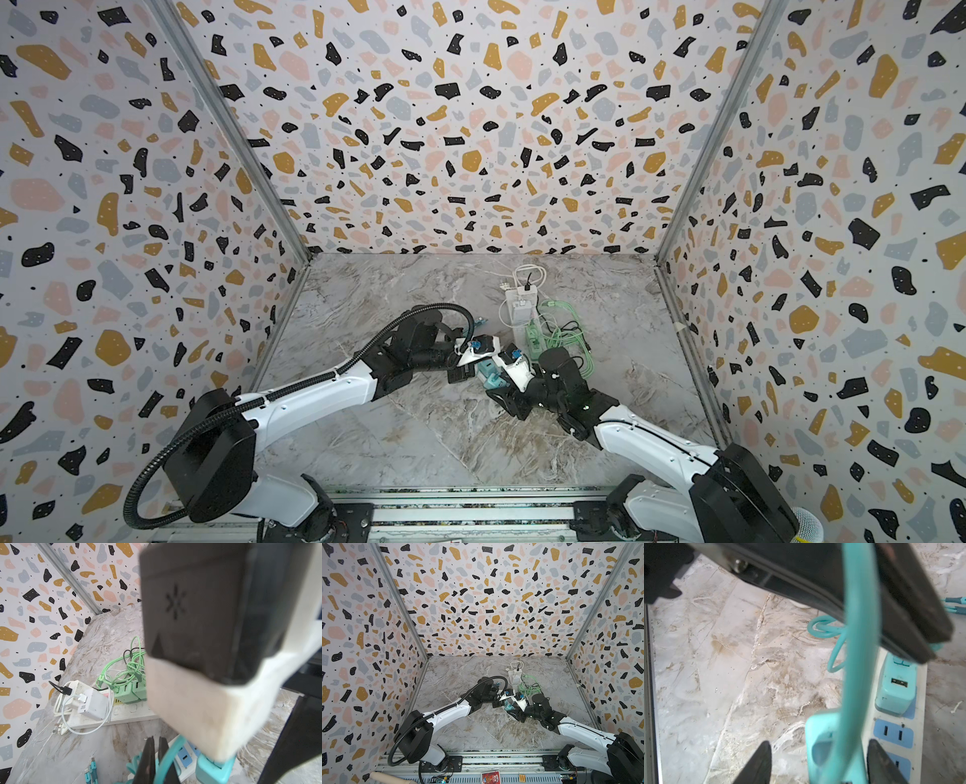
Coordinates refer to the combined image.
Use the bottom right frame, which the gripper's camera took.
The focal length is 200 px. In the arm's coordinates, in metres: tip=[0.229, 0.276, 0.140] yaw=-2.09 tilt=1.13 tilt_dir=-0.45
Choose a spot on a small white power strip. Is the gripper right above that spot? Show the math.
Small white power strip: pixel (895, 735)
Going straight down, the gripper lands at: (820, 750)
Gap right in the image ~ 0.056 m
Gap up in the image ~ 0.026 m
Image right, in the arm's axes = (cos(yaw), sin(yaw)) = (cos(-2.09), sin(-2.09)) = (-0.496, -0.868)
Image up, in the arm's axes = (-sin(yaw), cos(yaw)) = (0.868, -0.496)
Move = gap right * image right + gap up * image up = 0.056 * (-0.496, -0.868) + 0.026 * (0.868, -0.496) = (-0.005, -0.062) m
Target = tip + move = (0.229, 0.276) + (-0.005, -0.062) = (0.224, 0.214) m
Distance to move = sqrt((-0.005)**2 + (-0.062)**2) = 0.062 m
Lined up (within 0.02 m)? 0.062 >= 0.02, so no
